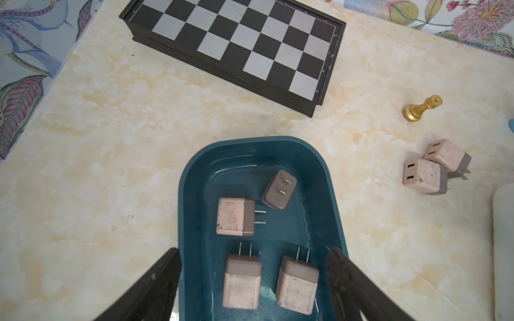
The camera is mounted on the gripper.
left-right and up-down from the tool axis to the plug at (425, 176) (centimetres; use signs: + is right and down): 24.3, 5.1
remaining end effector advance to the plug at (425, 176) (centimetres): 15.3
